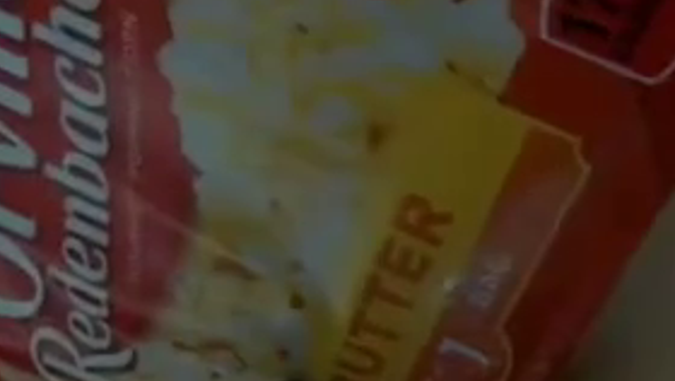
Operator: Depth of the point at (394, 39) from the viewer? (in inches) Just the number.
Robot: 3.2
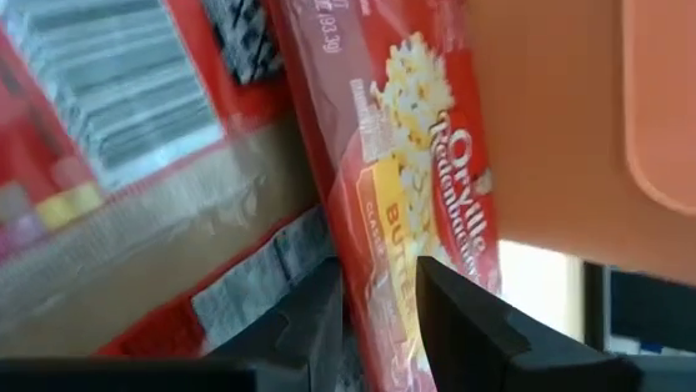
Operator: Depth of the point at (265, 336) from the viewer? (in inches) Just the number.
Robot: 2.5
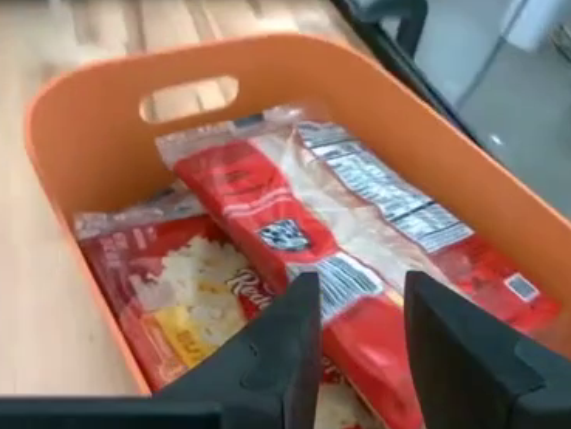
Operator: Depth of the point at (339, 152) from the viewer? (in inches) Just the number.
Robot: 10.6
